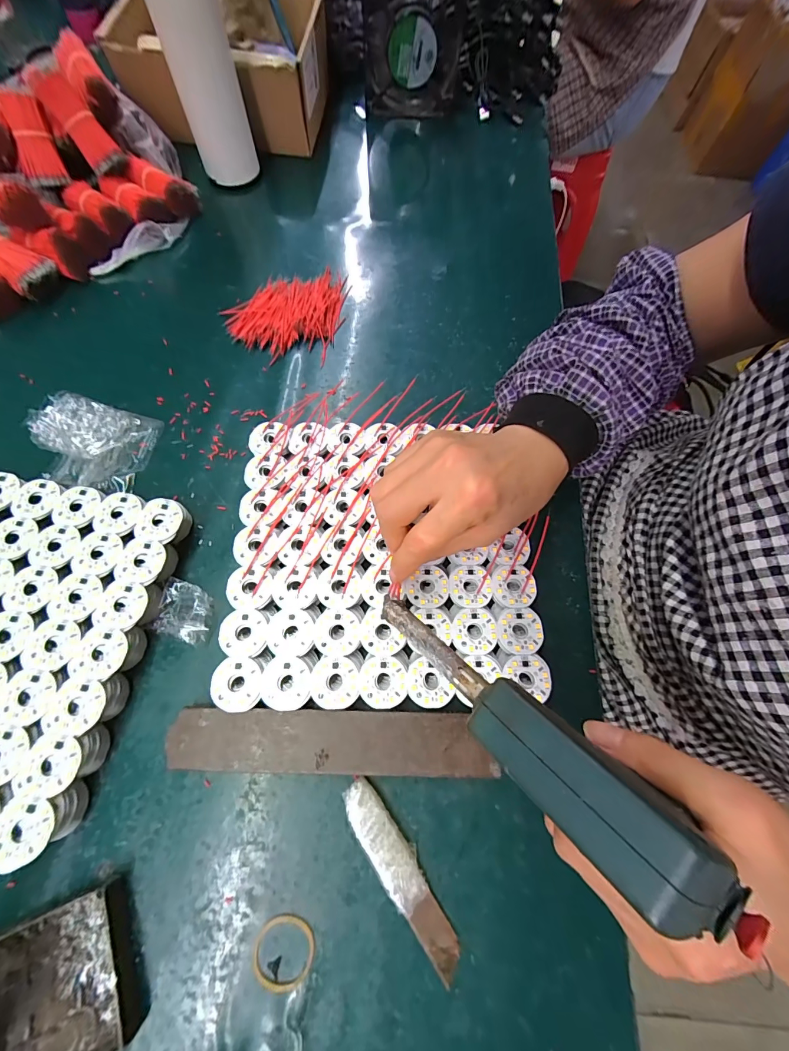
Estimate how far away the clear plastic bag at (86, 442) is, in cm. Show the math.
Edge pixels: (26, 420), (149, 460)
Actual size ≈ 10.4 cm
Size in pixels = sqrt((149 - 26)^2 + (460 - 420)^2) = 129 px
Focal length ≈ 380 px
Depth = focal length * actual size / size in pixels = 380 * 10.4 / 129 = 30.6 cm
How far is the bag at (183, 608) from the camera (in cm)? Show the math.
Edge pixels: (196, 585), (178, 640)
Actual size ≈ 4.1 cm
Size in pixels = sqrt((196 - 178)^2 + (640 - 585)^2) = 58 px
Depth = focal length * actual size / size in pixels = 380 * 4.1 / 58 = 26.9 cm
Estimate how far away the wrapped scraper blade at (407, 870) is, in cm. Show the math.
Edge pixels: (351, 783), (454, 972)
Actual size ≈ 12.4 cm
Size in pixels = sqrt((454 - 351)^2 + (972 - 783)^2) = 215 px
Depth = focal length * actual size / size in pixels = 380 * 12.4 / 215 = 21.9 cm
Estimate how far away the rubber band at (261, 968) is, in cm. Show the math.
Edge pixels: (285, 913), (285, 993)
Actual size ≈ 4.4 cm
Size in pixels = 993 - 913 = 80 px
Depth = focal length * actual size / size in pixels = 380 * 4.4 / 80 = 20.9 cm
